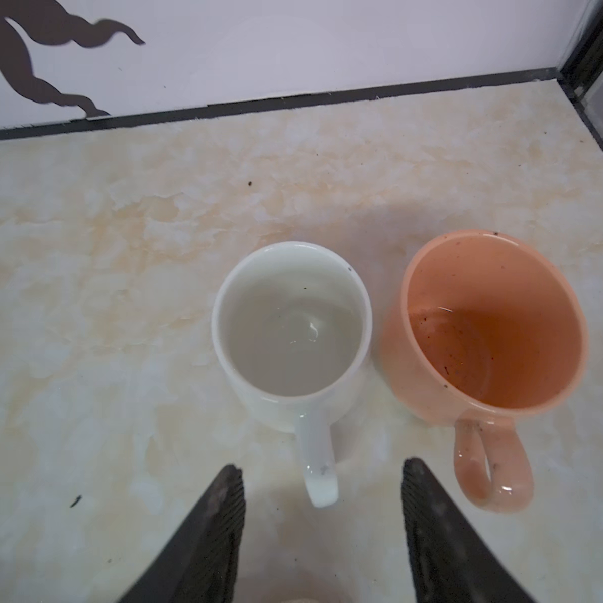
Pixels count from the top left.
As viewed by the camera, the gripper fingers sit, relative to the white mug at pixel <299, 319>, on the right.
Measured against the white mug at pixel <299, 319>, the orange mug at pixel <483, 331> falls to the right in the image.
